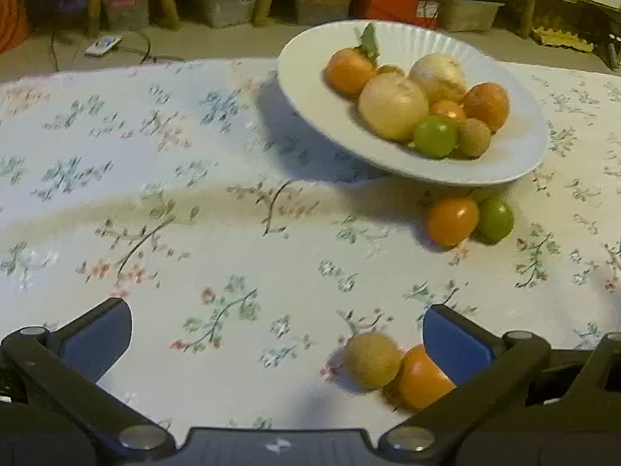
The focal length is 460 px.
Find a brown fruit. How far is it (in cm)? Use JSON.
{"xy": [372, 361], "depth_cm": 19.1}
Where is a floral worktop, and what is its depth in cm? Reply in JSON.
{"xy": [168, 173], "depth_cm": 27.4}
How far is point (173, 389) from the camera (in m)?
0.20
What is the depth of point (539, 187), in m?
0.30
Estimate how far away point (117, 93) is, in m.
0.35
